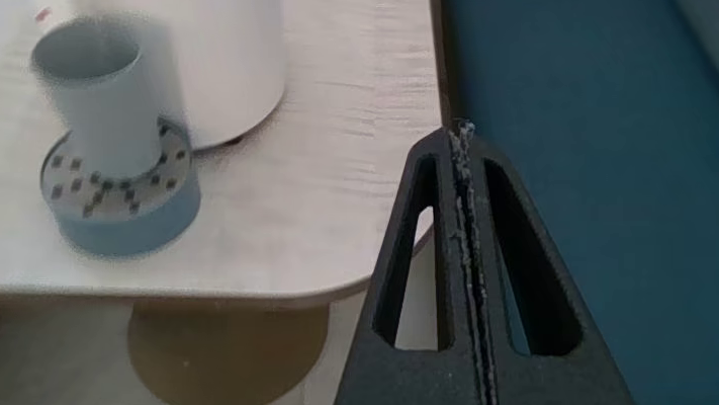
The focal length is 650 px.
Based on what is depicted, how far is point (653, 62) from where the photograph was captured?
1252mm

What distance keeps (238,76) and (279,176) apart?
99mm

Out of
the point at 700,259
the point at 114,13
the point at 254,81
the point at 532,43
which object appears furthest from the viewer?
the point at 532,43

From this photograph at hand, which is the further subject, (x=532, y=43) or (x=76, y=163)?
(x=532, y=43)

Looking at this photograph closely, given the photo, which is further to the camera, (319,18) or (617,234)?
(617,234)

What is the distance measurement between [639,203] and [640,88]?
0.986 ft

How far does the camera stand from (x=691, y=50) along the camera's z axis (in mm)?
1288

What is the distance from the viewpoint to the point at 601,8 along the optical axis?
4.503ft

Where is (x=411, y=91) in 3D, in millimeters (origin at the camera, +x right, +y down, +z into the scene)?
(56, -119, 698)

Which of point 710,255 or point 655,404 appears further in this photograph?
point 710,255

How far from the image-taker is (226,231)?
1.860ft

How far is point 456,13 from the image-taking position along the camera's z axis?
135.6 cm

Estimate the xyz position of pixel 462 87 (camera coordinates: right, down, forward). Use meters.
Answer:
(0.196, -0.218, 1.225)

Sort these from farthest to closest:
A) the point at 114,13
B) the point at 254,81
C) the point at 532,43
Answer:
1. the point at 532,43
2. the point at 254,81
3. the point at 114,13

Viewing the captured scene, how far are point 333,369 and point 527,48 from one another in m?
0.741

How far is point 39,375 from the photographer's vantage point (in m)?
1.269

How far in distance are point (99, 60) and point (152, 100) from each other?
5.1 centimetres

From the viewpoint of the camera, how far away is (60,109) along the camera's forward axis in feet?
1.570

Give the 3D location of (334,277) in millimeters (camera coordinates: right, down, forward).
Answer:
(-20, 61, 538)

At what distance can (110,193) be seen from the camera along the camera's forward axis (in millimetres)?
529

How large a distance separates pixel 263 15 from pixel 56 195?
0.223 metres

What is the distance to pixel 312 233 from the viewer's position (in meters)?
0.569

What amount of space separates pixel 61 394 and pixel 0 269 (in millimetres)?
816
